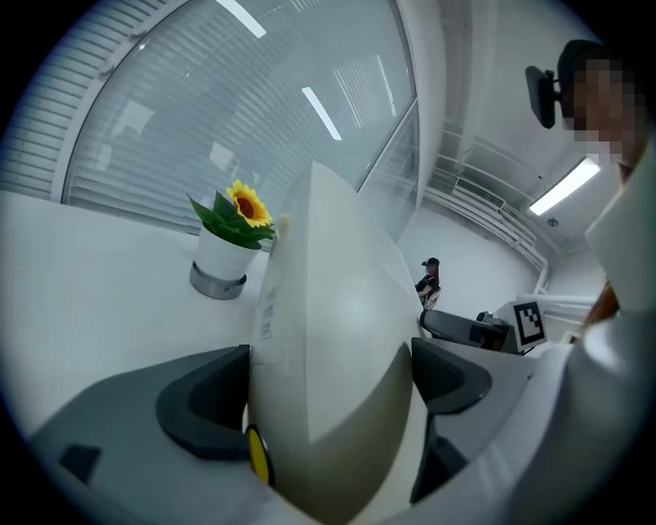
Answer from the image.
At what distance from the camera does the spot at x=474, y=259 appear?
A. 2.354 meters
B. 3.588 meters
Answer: A
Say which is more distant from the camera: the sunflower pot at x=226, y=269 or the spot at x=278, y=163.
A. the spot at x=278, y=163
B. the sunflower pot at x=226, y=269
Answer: A
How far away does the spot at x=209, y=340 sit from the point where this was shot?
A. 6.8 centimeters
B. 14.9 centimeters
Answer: B
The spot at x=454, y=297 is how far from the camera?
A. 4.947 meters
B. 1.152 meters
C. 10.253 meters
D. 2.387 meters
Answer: D
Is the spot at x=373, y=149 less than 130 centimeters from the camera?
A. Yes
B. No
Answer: A
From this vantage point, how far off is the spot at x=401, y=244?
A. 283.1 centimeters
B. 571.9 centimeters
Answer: A
